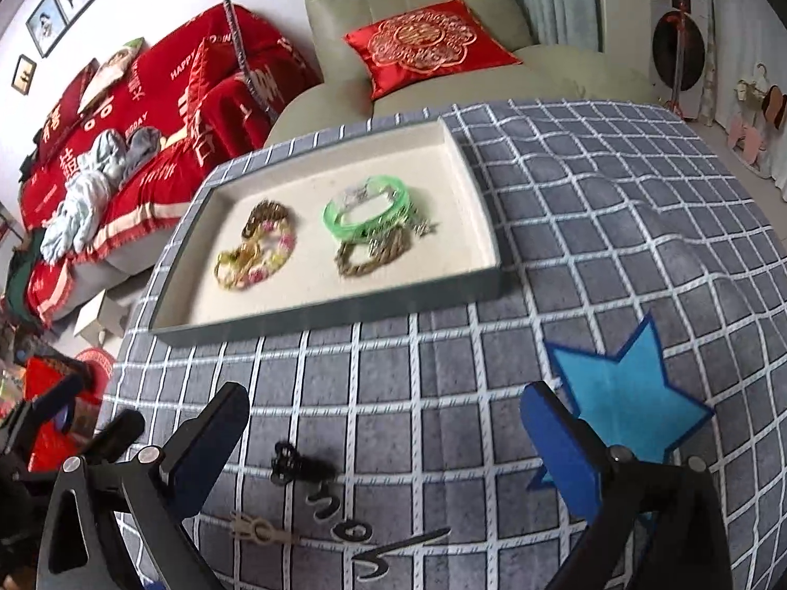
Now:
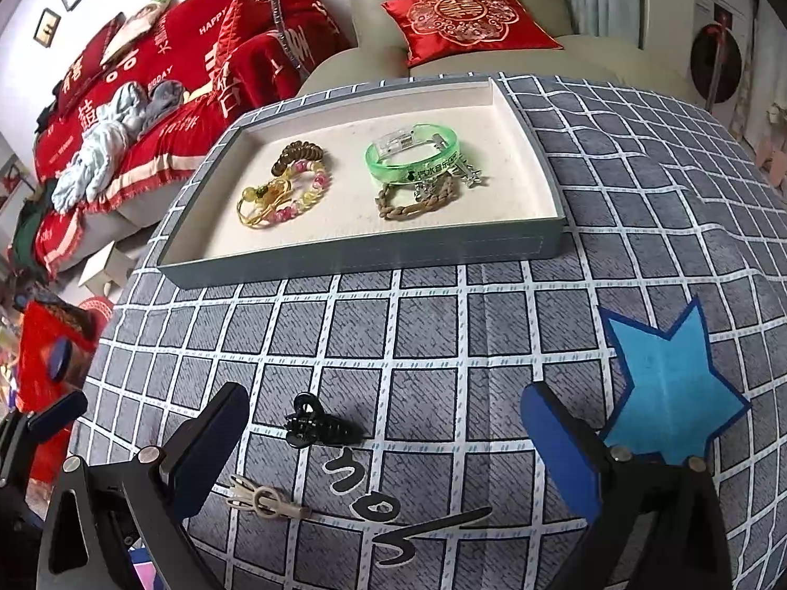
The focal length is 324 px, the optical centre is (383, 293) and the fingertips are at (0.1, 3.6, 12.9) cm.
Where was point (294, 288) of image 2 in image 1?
[270, 346]
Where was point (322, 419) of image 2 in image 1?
[299, 461]
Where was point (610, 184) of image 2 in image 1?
[559, 212]
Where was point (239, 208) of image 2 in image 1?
[217, 272]
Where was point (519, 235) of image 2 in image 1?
[463, 283]
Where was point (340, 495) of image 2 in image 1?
[322, 522]
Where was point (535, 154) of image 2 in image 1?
[479, 198]
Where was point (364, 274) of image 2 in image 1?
[329, 330]
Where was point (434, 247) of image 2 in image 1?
[388, 302]
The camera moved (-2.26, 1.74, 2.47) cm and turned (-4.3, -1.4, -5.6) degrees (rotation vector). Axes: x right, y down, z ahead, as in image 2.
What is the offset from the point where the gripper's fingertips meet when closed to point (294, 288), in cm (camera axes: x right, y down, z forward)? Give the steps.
Match in image 1: (270, 346)
Lens distortion: too large to triangulate
Depth by eye ≈ 20.9 cm
Right of the camera ≈ -5.9 cm
Down from the camera ≈ -0.3 cm
Offset = (right, down, depth) - fingertips = (-5.9, -0.3, 20.9) - (0.1, 3.6, 12.9) = (-6.0, -3.9, 8.0) cm
Would closing now pinch that exact spot? no
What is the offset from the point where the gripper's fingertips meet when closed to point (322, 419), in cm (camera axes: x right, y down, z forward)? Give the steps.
Match in image 1: (299, 461)
Lens distortion: too large to triangulate
Depth by eye ≈ 14.2 cm
Right of the camera ≈ -2.9 cm
Down from the camera ≈ 5.9 cm
Offset = (right, down, depth) - fingertips = (-2.9, 5.9, 14.2) - (0.1, 3.6, 12.9) = (-3.0, 2.3, 1.3) cm
Would closing now pinch that exact spot? no
